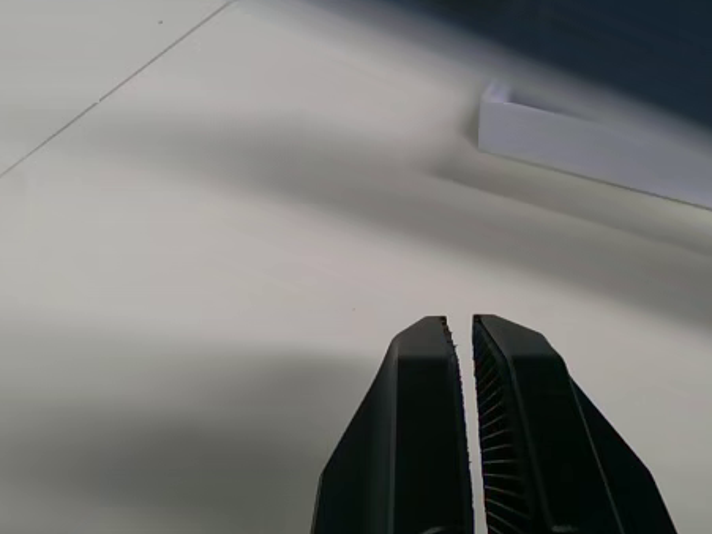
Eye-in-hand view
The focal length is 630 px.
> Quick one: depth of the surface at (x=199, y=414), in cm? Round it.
Estimated at 14cm.
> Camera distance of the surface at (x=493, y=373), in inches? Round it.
I'd estimate 3in.
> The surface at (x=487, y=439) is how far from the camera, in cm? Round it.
It's roughly 8cm from the lens.
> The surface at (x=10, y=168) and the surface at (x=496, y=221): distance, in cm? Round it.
Around 15cm, point to point.
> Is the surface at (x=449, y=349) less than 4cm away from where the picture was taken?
nope
